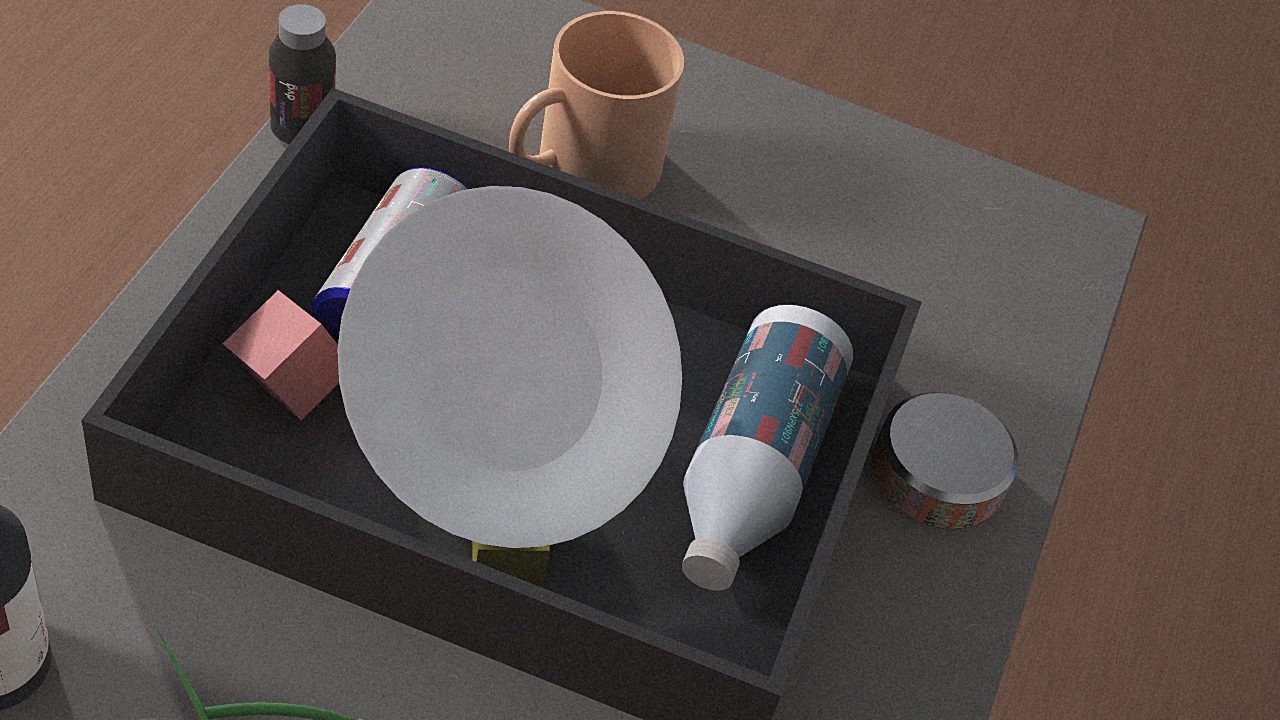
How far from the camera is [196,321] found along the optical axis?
1.052 m

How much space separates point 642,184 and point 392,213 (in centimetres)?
19.8

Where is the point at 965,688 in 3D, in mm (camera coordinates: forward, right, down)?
(1024, 185, 187)

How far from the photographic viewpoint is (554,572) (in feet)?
3.383

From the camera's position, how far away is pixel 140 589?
99.0 cm

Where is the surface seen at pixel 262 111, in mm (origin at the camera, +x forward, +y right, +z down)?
(2414, -507, -334)

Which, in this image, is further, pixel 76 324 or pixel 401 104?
pixel 76 324

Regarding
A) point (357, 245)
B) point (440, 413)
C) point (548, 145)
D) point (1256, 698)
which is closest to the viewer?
point (440, 413)

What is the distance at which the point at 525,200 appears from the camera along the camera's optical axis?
1.024 m

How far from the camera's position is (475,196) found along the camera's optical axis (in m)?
1.011

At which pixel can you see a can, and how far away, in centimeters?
[944,460], 108.3 centimeters

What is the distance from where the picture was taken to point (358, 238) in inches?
43.33

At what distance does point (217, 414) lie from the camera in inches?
42.06

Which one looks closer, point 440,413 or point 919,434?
point 440,413

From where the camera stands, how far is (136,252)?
87.63 inches

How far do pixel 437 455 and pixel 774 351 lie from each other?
0.218 metres

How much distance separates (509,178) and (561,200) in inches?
4.85

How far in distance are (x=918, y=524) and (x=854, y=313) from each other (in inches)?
5.42
